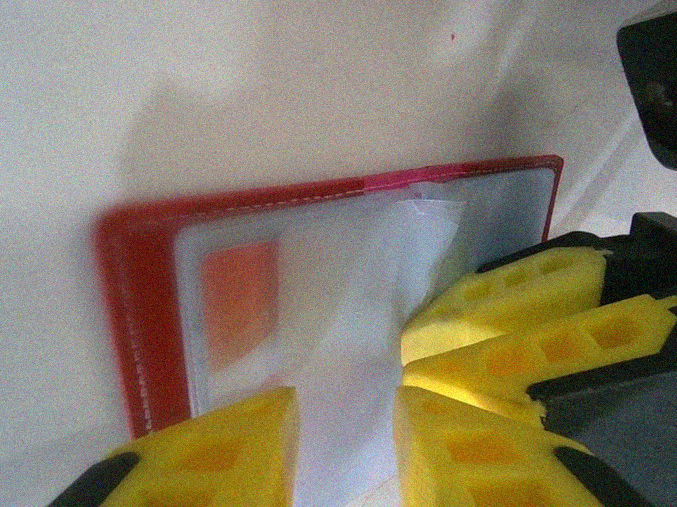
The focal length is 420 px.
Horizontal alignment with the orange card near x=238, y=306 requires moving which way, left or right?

Left.

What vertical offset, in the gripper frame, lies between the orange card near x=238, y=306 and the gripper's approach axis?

0.022 m up.

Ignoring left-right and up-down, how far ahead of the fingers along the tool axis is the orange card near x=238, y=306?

0.007 m.

